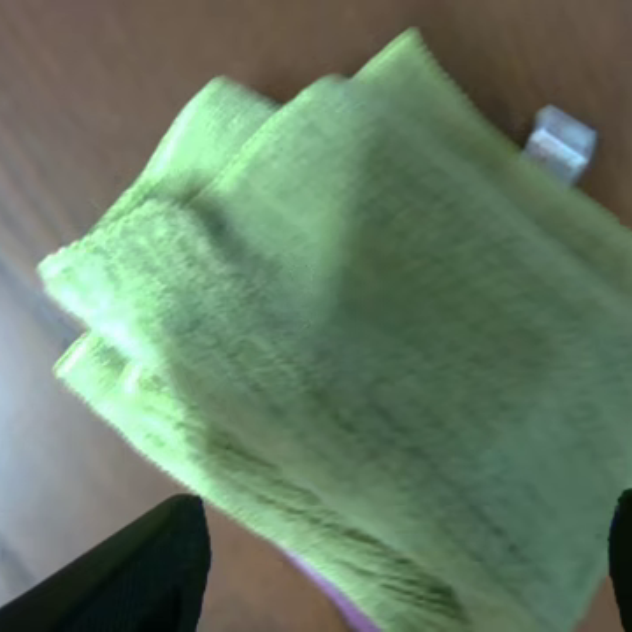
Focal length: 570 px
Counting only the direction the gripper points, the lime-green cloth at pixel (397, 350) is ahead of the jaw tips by 0.07 metres.
